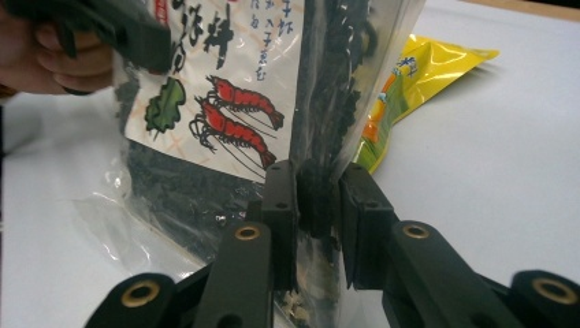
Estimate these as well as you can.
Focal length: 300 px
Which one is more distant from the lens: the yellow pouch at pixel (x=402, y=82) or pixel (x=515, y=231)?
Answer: yellow pouch at pixel (x=402, y=82)
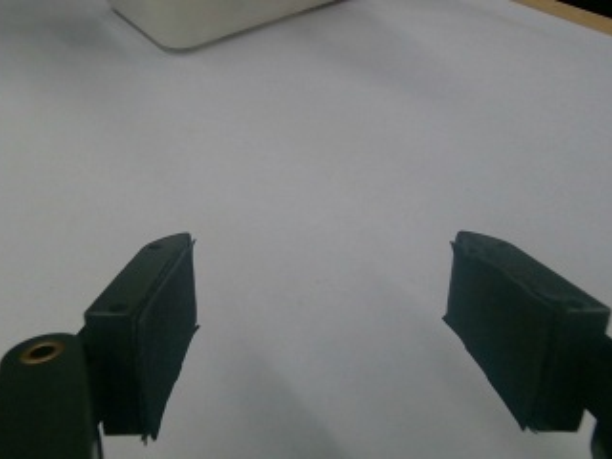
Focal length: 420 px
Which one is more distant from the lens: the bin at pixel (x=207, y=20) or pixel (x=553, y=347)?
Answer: bin at pixel (x=207, y=20)
